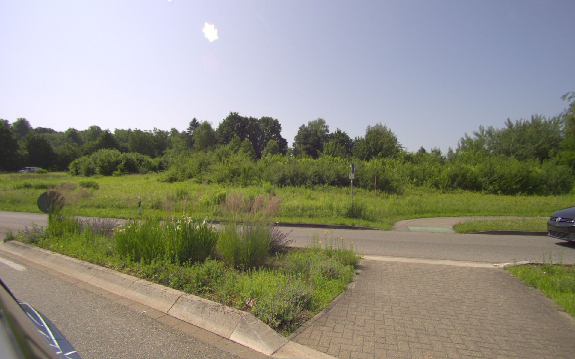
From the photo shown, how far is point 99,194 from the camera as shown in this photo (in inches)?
859

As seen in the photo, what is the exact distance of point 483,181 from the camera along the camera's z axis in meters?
24.1

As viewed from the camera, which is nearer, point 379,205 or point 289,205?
point 289,205

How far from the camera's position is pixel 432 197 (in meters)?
22.6

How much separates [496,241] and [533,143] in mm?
65523

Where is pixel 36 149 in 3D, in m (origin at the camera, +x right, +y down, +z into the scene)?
(-62.94, -7.21, 76.28)

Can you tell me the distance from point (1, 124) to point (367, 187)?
87.4 meters

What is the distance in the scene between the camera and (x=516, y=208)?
1748cm

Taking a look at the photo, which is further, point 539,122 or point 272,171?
point 539,122

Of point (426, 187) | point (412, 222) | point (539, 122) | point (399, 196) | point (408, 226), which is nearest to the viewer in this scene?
point (408, 226)

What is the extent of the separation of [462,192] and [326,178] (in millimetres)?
10861

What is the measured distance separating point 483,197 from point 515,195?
13.1ft

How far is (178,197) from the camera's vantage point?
18.0m

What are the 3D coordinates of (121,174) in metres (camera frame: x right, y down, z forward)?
(-24.05, -0.58, 44.55)

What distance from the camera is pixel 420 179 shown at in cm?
2636

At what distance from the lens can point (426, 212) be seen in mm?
17306

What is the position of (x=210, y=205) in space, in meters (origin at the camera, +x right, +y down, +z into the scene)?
(-3.98, 1.44, 16.51)

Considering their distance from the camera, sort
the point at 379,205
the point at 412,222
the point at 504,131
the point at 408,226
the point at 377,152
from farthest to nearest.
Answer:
1. the point at 504,131
2. the point at 377,152
3. the point at 379,205
4. the point at 412,222
5. the point at 408,226

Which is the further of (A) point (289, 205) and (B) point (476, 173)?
(B) point (476, 173)

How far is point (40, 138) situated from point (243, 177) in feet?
252

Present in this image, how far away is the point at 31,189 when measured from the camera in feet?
87.0

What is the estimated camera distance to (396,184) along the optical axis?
1001 inches

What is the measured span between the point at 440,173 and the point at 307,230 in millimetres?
19108
